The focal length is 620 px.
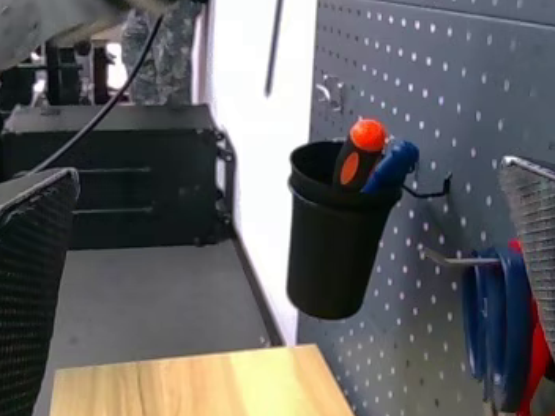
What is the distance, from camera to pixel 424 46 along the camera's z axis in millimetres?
458

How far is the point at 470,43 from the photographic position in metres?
0.401

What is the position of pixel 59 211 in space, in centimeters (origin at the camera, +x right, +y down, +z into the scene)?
(-3.4, 0.1, 9.4)

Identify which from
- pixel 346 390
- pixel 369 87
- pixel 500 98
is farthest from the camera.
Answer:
pixel 346 390

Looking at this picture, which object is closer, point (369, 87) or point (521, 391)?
point (521, 391)

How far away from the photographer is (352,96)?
61.9 centimetres

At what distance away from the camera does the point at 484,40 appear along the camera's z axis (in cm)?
38.5

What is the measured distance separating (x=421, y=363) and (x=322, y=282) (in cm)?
11.8

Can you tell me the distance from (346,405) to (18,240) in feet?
2.024

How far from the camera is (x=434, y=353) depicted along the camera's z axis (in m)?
0.489

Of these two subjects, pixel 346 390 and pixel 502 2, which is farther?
pixel 346 390

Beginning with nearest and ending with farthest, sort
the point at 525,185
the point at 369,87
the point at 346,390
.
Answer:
the point at 525,185
the point at 369,87
the point at 346,390

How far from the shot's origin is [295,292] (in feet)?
1.584

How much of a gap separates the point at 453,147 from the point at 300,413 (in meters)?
0.330

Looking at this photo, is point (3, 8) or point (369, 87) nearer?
point (3, 8)

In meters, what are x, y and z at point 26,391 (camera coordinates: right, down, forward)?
(-0.032, 0.023, 0.080)

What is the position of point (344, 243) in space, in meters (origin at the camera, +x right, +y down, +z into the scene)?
(0.046, 0.023, 0.437)

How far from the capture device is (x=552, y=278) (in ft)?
0.315

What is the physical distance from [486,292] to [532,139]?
0.092 m

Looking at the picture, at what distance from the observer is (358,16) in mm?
580

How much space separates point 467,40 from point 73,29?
256 millimetres

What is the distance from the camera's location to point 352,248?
44.1cm

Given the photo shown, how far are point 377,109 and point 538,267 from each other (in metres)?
0.469
